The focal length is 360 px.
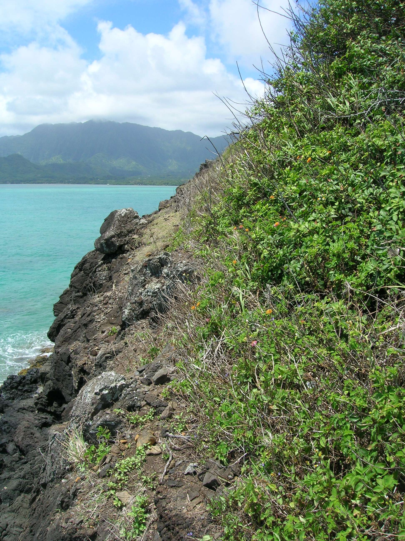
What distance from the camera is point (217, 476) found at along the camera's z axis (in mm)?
2654

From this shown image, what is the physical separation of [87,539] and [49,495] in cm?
123

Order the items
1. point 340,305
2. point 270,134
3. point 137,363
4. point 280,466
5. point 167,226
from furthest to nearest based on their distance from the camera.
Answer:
point 167,226, point 270,134, point 137,363, point 340,305, point 280,466

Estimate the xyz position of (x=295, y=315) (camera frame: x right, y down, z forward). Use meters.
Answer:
(0.83, 0.40, 3.21)

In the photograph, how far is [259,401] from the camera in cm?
279

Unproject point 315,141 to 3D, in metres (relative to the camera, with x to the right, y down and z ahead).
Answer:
(1.61, -1.84, 5.15)

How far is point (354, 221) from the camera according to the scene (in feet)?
11.8

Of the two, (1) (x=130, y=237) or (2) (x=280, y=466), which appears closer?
(2) (x=280, y=466)

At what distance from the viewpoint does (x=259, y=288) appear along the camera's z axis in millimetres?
3986

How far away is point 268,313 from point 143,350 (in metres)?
2.77

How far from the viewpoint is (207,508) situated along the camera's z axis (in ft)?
8.29

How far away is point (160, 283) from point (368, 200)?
4347mm

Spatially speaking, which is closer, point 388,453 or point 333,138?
point 388,453

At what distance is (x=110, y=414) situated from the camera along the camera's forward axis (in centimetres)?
407

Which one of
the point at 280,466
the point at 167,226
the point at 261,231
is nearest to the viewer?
the point at 280,466

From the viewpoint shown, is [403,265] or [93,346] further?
[93,346]

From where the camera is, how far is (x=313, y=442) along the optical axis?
91.0 inches

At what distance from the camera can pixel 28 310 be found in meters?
19.9

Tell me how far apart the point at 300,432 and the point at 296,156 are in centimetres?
394

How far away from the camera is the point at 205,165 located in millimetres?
16078

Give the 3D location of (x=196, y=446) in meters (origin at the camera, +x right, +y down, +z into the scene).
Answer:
(-0.05, 1.53, 3.13)

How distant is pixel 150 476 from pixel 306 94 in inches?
254

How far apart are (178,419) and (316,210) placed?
2532 mm
